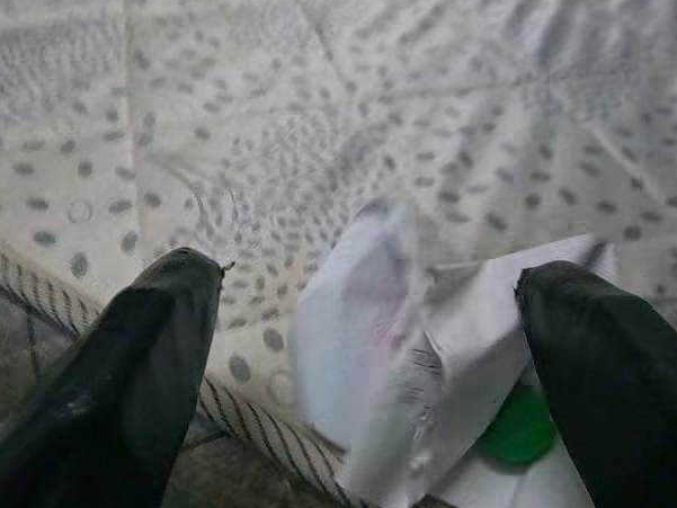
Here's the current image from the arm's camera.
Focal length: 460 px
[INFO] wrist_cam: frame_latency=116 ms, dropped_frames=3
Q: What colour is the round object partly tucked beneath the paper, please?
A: The round object is green.
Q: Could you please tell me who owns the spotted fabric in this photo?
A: I'm sorry, but the photo doesn't show who owns the spotted fabric.
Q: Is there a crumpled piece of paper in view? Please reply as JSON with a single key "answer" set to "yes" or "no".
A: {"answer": "yes"}
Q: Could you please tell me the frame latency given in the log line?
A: It is 116 ms.
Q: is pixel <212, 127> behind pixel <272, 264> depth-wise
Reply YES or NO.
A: YES.
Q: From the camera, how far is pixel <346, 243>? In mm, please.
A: 138 millimeters.
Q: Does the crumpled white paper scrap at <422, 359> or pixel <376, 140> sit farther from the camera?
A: Pixel <376, 140>.
